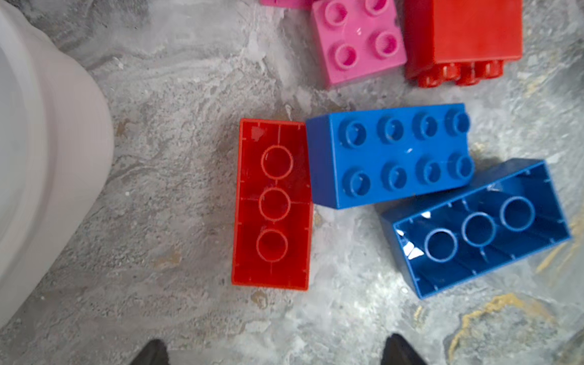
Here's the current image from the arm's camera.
**In this picture, how far from the camera is the upside-down red oblong brick at (272, 203)?**
~0.142m

**i need the depth for the blue studded brick at (387, 156)**
~0.129m

**i need the depth for the point at (322, 72)**
~0.152m

**what is distance of the point at (535, 6) to the camera**
~0.154m

**Distance of the point at (186, 80) from the lens?**
~0.154m

**From this vantage point, how far off is the point at (174, 182)?**
~0.159m

